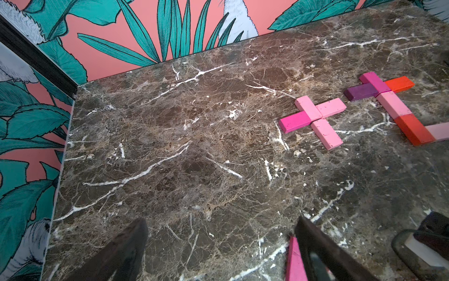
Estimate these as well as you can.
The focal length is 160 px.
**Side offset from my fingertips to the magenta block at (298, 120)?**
Estimate: 16.9 centimeters to the right.

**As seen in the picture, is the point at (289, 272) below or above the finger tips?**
In the picture, the point at (289, 272) is below the finger tips.

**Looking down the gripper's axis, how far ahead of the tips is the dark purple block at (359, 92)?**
Still 30.6 centimeters.

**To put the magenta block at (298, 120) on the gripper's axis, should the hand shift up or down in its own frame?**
In the tool frame, pointing straight at the magenta block at (298, 120) requires the gripper to move down.

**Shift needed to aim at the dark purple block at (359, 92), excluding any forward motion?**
Adjust 32.3 centimeters to the right and 0.9 centimeters up.

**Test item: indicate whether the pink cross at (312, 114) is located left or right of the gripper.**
Right, that's it.

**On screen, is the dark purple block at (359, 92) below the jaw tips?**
No.

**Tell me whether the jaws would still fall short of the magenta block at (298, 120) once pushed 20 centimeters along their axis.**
Yes.

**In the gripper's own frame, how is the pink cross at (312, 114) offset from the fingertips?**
In the end effector's own frame, reaching the pink cross at (312, 114) takes a move of 20.2 centimeters to the right, 2.8 centimeters down and 26.6 centimeters forward.

